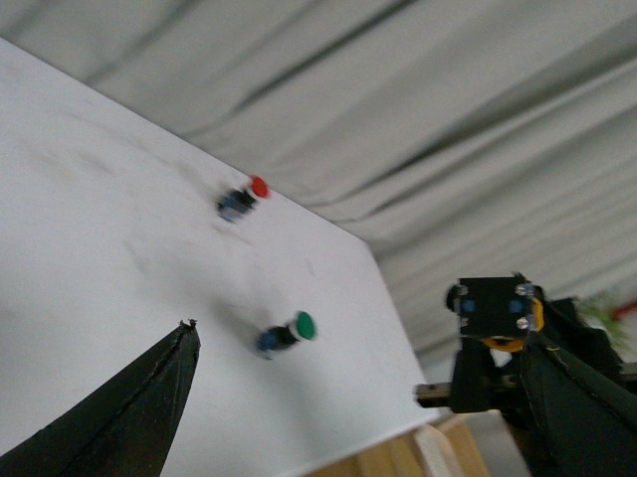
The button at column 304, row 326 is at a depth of 483 millimeters.
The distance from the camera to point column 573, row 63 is 652 millimeters.
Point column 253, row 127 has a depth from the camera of 602 millimeters.
